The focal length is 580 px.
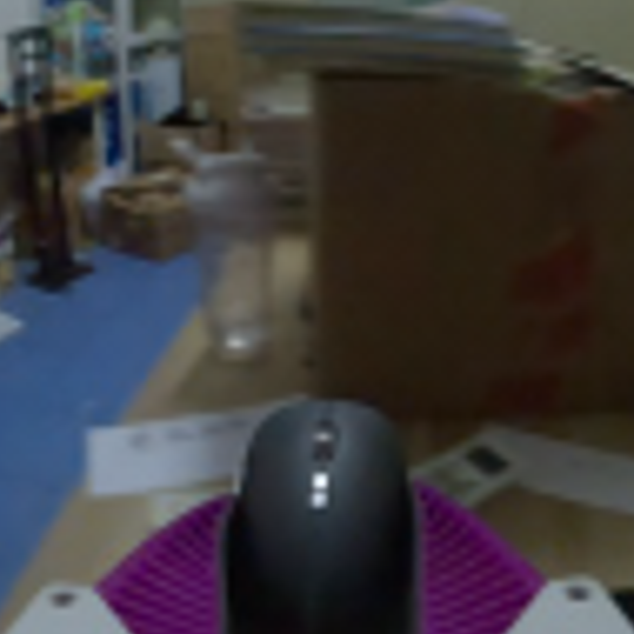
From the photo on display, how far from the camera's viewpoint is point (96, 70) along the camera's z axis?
293.4cm

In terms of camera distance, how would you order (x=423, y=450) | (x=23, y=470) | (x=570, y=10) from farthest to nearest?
(x=570, y=10), (x=23, y=470), (x=423, y=450)

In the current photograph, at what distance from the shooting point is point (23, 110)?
219.7 centimetres

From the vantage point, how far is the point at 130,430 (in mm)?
520

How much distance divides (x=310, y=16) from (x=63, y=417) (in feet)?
5.09

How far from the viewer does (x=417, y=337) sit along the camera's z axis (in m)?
0.49

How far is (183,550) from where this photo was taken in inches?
4.68

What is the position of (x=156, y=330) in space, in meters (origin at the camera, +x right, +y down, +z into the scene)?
(-0.601, 0.055, 2.144)

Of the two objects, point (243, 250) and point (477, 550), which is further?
point (243, 250)

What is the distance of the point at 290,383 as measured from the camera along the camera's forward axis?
59.5cm

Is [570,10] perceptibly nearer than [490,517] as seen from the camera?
No

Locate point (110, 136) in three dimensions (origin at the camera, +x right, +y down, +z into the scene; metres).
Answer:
(-1.184, -1.016, 3.081)

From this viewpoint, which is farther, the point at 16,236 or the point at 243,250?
the point at 16,236

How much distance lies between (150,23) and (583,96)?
11.540ft

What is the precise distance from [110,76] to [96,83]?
0.683ft

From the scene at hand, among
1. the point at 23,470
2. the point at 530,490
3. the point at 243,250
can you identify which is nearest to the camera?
the point at 530,490

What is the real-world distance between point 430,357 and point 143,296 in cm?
204.1

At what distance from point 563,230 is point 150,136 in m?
3.02

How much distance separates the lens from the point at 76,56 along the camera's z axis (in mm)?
2824

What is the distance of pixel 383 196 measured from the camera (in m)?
0.43

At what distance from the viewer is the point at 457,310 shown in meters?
0.48

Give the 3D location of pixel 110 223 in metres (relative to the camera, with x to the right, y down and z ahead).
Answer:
(-1.035, -0.457, 2.771)

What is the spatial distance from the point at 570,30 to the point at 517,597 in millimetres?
3846
